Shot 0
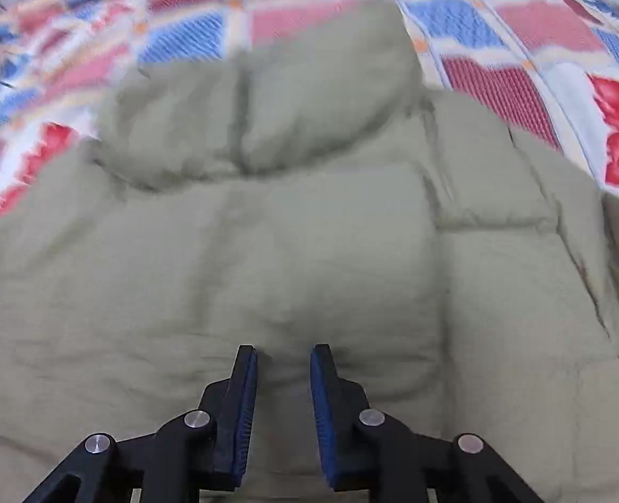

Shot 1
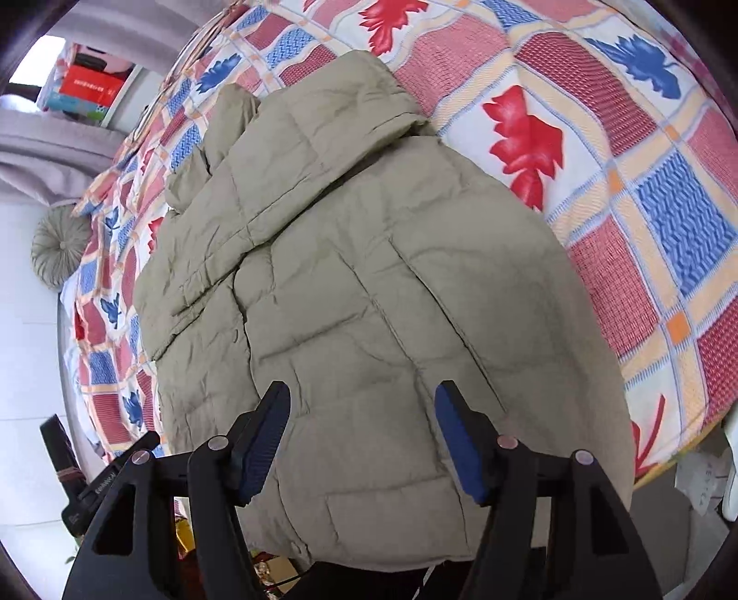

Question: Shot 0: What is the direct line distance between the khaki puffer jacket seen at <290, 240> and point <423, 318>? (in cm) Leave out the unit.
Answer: 7

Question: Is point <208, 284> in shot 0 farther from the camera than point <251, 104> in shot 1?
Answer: no

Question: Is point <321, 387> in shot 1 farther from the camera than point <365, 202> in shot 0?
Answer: yes

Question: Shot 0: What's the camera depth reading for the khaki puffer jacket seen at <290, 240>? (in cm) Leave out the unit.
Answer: 14

